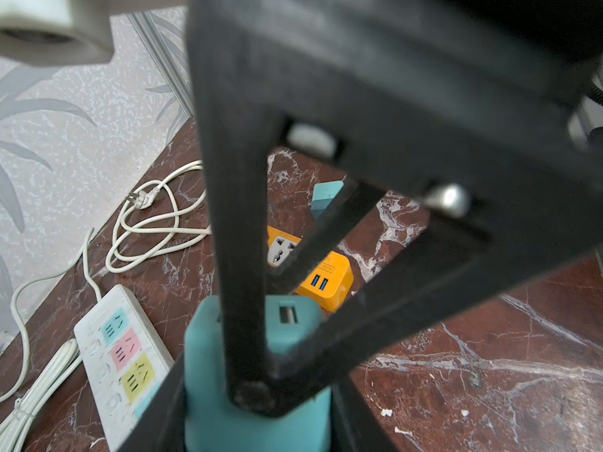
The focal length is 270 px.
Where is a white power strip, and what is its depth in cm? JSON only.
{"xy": [125, 355], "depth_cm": 31.0}
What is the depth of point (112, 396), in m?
0.28
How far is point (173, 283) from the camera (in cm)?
39.3
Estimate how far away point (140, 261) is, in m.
0.43
